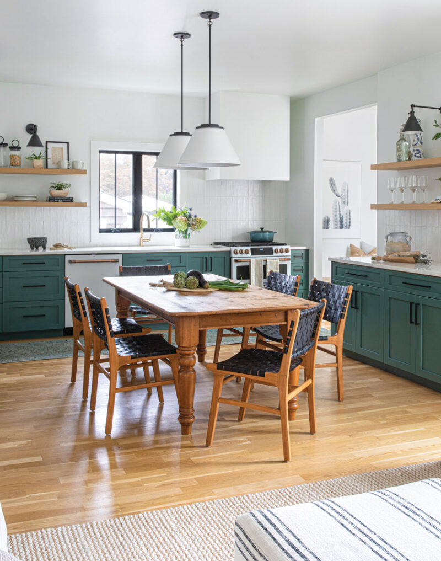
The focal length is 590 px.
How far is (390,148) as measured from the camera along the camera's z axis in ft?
18.5

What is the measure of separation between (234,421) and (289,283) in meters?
1.36

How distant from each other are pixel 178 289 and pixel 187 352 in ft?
2.83

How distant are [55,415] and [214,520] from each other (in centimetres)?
170

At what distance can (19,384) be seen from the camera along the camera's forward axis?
15.1 ft

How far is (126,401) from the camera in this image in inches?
167

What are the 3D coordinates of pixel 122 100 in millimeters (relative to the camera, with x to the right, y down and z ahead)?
(-1149, -2117, 6930)

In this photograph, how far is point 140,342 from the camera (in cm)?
388

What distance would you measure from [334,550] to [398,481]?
156 centimetres

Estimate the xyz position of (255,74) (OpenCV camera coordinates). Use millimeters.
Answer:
(353, -2075, 5957)

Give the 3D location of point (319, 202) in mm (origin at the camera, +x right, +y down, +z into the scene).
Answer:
(1200, -949, 7156)

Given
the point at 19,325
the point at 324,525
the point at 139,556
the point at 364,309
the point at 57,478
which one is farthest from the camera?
the point at 19,325

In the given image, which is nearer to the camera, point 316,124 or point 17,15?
point 17,15

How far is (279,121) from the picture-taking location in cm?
705

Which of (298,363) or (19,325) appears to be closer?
(298,363)

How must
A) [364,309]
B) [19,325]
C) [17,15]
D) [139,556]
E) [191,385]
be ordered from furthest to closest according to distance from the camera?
1. [19,325]
2. [364,309]
3. [17,15]
4. [191,385]
5. [139,556]

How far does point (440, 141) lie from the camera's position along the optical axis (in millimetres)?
5070

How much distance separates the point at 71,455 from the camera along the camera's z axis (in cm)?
325

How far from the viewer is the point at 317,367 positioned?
3.97m

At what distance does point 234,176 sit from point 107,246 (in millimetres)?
1717

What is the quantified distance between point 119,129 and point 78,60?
1.53 m

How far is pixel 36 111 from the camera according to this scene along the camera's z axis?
6590 millimetres

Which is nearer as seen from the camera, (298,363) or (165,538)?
(165,538)
